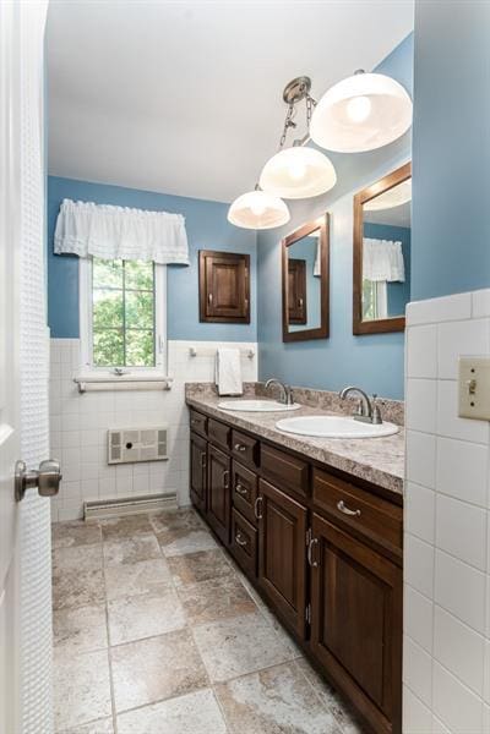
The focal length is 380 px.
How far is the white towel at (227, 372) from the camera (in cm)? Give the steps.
Edge pixels: (229, 347), (229, 396)
True size ~ 38.3 cm
Apparent size = 396 - 347 = 49 px
Depth = focal length * true size / apparent size = 380 * 38.3 / 49 = 297.0 cm
